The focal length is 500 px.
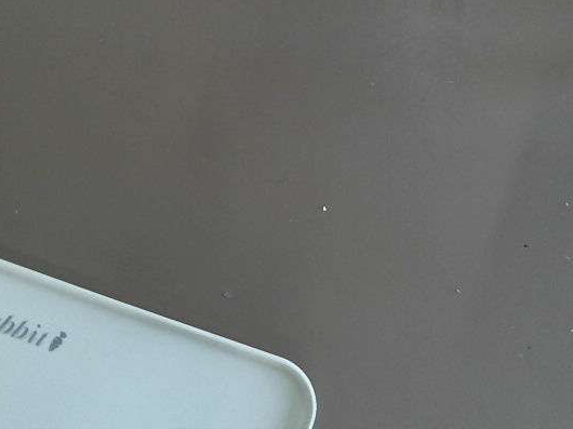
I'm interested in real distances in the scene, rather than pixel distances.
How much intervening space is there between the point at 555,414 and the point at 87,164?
1.272ft

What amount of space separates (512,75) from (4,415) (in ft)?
1.492

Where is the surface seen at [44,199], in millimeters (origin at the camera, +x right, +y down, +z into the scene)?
(-184, -12, 377)

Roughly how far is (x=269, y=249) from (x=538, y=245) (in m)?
0.197

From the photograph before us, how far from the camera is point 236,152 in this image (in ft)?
1.240

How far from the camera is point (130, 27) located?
38.6 cm

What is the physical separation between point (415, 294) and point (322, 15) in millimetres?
223

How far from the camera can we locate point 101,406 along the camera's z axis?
0.363 meters

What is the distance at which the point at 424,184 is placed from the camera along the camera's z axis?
1.229ft

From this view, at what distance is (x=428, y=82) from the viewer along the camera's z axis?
380 mm

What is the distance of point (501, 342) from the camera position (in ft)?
1.200

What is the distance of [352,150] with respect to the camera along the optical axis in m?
0.377

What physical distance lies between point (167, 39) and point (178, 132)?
0.245ft

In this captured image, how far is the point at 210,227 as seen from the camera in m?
0.374

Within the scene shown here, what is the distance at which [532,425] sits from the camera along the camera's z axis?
36.1 cm

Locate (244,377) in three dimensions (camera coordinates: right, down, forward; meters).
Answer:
(-0.030, 0.118, 0.363)

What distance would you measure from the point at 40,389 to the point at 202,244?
15.8 centimetres

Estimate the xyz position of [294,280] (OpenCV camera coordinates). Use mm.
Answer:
(6, 49, 371)
